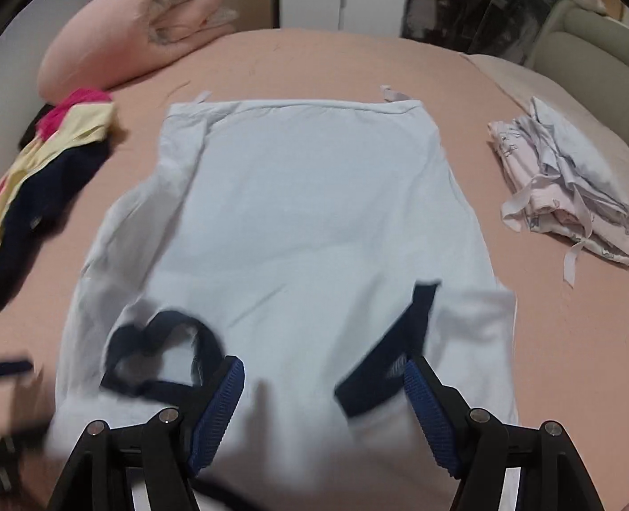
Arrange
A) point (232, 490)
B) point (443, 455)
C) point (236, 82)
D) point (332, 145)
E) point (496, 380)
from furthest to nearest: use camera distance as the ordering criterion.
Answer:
point (236, 82) → point (332, 145) → point (496, 380) → point (232, 490) → point (443, 455)

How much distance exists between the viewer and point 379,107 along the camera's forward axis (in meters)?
0.340

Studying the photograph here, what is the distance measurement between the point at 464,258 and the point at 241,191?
19.9cm

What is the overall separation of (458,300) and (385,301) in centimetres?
5.2

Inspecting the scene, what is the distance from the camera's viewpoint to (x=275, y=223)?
214 millimetres

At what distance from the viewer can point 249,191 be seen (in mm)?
236

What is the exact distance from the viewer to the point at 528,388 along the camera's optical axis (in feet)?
0.441

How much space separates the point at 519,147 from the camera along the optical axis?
0.251 meters

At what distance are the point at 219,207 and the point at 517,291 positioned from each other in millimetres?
264

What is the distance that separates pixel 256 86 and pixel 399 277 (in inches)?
15.95

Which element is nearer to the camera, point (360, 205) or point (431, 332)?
point (431, 332)

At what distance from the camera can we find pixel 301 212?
0.220 meters

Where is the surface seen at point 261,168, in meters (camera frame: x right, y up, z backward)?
(-0.052, 0.086, -0.256)

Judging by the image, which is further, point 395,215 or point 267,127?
point 267,127

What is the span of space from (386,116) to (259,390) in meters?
0.349

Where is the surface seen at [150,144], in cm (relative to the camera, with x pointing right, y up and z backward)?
(-22.5, 15.8, -30.5)

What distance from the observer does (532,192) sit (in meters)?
0.222

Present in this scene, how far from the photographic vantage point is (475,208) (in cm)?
23.1

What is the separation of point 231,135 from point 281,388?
28.4 centimetres

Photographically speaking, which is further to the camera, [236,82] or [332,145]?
[236,82]

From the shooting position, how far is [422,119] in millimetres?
332

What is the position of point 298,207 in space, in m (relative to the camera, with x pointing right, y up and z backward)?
(-0.013, 0.040, -0.224)

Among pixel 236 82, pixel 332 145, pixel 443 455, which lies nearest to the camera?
pixel 443 455
